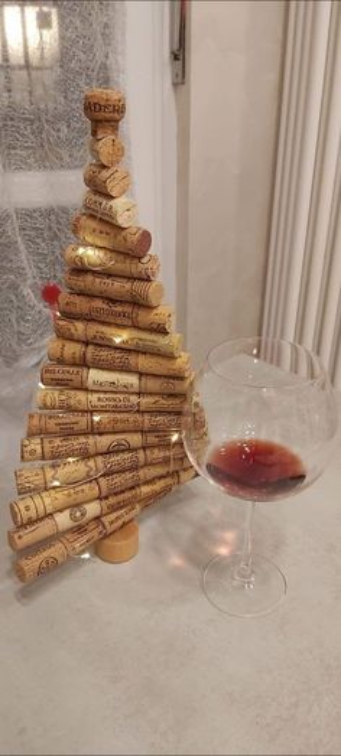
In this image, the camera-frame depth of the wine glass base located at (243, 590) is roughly 0.747 m.
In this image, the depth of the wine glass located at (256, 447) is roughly 0.775 m.
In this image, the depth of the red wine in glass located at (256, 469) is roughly 0.744 m.
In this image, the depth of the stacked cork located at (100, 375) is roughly 0.777 m.
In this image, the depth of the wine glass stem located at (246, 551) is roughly 0.768 m.
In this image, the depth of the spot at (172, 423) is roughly 0.796 m.
